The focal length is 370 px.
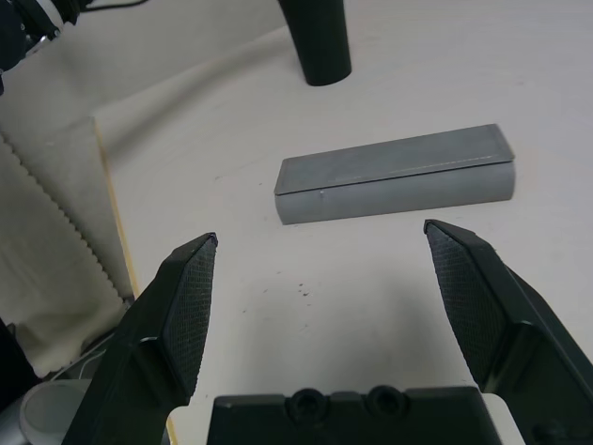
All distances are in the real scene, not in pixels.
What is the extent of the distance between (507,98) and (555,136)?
69mm

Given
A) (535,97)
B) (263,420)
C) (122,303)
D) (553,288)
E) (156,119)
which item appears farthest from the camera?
(122,303)

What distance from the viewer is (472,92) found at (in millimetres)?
338

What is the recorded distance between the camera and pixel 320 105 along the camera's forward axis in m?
0.390

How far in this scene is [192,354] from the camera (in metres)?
0.098

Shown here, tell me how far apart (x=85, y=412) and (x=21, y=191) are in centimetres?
102.2

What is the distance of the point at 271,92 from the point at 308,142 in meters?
0.145

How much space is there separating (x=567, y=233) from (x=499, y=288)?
6.22 inches

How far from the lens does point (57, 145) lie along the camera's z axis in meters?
0.882

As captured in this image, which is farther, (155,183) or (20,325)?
(20,325)

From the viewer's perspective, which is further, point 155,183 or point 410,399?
point 155,183

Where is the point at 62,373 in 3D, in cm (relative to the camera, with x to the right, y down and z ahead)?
(-63.9, 41.2, 99.5)

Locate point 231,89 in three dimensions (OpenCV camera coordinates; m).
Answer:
(-0.086, -0.176, 0.489)

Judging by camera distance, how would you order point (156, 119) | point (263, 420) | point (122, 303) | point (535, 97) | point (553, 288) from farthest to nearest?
point (122, 303)
point (156, 119)
point (535, 97)
point (553, 288)
point (263, 420)

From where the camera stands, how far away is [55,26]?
0.383 meters

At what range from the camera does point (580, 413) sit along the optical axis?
0.067 meters

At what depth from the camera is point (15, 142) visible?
0.839 m

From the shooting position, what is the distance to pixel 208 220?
290mm

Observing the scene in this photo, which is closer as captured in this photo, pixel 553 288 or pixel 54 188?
pixel 553 288

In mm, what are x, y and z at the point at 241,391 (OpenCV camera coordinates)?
(-27, 83, 181)

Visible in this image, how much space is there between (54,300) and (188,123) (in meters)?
0.843

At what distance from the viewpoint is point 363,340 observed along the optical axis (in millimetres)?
187

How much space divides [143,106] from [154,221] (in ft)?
0.964
